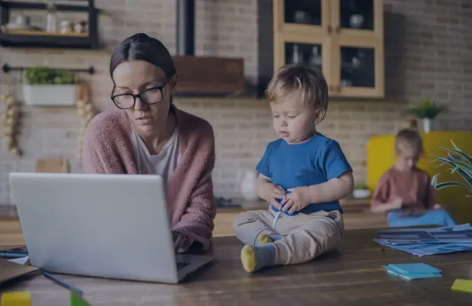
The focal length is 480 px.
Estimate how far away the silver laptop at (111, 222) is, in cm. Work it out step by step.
Endpoints: (29, 253), (213, 256)
Actual size ~ 33.9 cm
Apparent size = sqrt((213 - 29)**2 + (256 - 253)**2) = 184 px
Distance = focal length * actual size / apparent size = 480 * 33.9 / 184 = 88.4 cm
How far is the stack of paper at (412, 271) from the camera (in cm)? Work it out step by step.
Endpoints: (387, 272), (441, 270)
Actual size ~ 10.8 cm
Apparent size = sqrt((441 - 387)**2 + (272 - 270)**2) = 54 px
Distance = focal length * actual size / apparent size = 480 * 10.8 / 54 = 96.0 cm
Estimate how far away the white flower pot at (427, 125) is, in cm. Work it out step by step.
Endpoints: (427, 117), (427, 132)
Actual size ~ 11.8 cm
Apparent size = 132 - 117 = 15 px
Distance = focal length * actual size / apparent size = 480 * 11.8 / 15 = 377.6 cm
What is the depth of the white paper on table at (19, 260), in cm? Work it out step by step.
Endpoints: (7, 260), (28, 256)
Actual size ~ 4.8 cm
Apparent size = sqrt((28 - 7)**2 + (260 - 256)**2) = 21 px
Distance = focal length * actual size / apparent size = 480 * 4.8 / 21 = 109.7 cm
